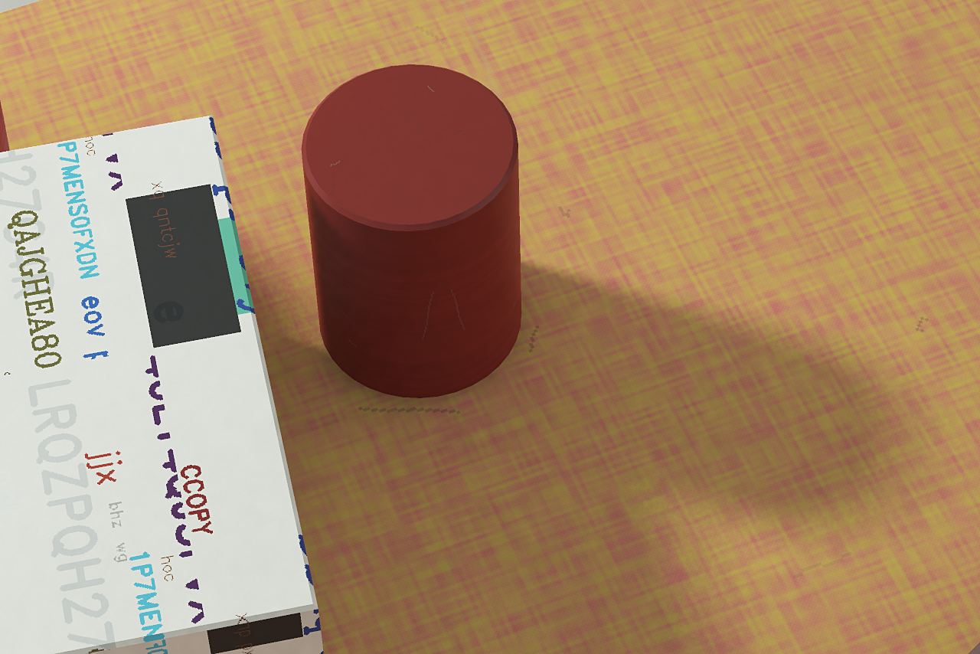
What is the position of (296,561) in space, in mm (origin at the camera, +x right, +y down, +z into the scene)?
(-36, 44, 602)

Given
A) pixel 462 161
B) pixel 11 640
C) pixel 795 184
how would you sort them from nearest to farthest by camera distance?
pixel 11 640
pixel 462 161
pixel 795 184

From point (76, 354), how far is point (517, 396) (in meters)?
0.12

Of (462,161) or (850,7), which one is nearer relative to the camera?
(462,161)

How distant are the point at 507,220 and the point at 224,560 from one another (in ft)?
0.38

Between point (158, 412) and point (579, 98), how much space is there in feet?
0.58

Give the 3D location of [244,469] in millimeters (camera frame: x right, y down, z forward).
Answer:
(-47, 27, 615)

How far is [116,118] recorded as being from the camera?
0.76 meters

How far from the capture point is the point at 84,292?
641mm

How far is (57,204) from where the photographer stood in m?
0.66

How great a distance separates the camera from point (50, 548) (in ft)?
1.99

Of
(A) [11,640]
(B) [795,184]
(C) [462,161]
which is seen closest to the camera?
(A) [11,640]

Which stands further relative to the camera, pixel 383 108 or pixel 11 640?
pixel 383 108

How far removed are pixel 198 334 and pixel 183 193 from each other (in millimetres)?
36

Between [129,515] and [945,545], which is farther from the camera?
[945,545]

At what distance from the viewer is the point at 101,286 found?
0.64 meters

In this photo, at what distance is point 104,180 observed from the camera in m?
0.66

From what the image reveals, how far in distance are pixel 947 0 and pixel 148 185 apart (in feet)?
0.73

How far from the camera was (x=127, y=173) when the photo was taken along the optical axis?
65.9 centimetres

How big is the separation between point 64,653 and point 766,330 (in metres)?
0.20

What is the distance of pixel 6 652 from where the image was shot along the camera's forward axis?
0.59 metres

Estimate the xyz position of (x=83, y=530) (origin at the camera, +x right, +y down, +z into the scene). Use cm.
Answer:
(-7.6, 3.8, 60.8)

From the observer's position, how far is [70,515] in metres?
0.61
